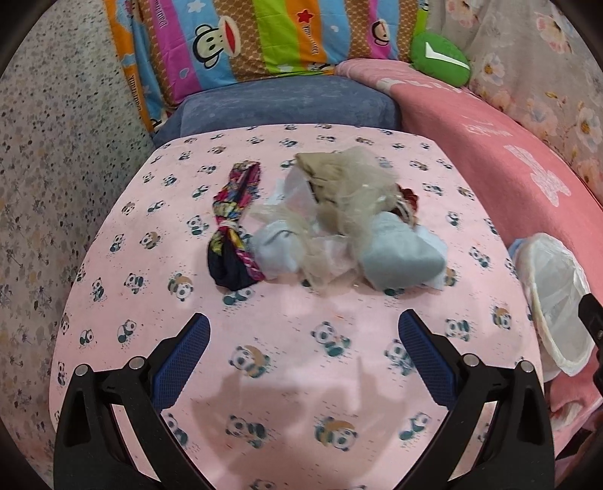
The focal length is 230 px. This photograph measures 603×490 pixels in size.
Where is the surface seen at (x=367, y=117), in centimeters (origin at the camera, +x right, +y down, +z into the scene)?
(21.6, -42.3, 66.3)

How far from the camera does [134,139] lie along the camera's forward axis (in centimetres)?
56.1

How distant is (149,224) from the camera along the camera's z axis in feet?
0.965

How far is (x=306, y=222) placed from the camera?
23.6 cm

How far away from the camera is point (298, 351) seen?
194mm

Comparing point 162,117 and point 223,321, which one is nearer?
point 223,321

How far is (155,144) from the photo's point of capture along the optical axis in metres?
0.732

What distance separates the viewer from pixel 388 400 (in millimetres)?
162

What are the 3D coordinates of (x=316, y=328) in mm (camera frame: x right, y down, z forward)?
(13, 79, 208)

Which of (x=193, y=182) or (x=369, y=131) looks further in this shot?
(x=369, y=131)

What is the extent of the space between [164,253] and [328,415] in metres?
0.263

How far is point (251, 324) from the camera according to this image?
0.690 feet

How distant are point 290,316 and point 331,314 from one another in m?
0.039

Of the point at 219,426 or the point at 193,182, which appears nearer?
the point at 219,426

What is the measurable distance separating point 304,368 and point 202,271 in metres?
0.151

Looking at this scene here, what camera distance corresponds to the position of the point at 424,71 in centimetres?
83.2

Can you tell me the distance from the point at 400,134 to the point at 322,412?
53.2cm
